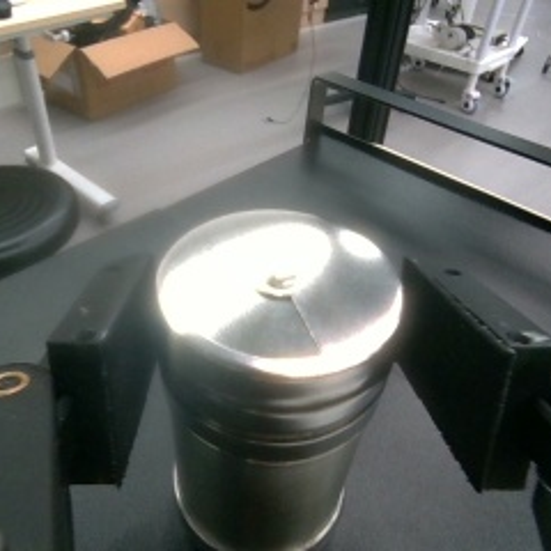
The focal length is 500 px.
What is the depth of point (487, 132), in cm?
22.1
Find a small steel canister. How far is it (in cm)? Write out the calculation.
Position in the image: (278, 292)
Edges: (166, 379), (384, 379)
Apparent size = 384 - 166 = 218 px
Real size ≈ 3.3 cm
Depth = focal length · real size / apparent size = 500 · 3.3 / 218 = 7.6 cm
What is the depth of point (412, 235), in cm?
22.2
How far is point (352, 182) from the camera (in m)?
0.26
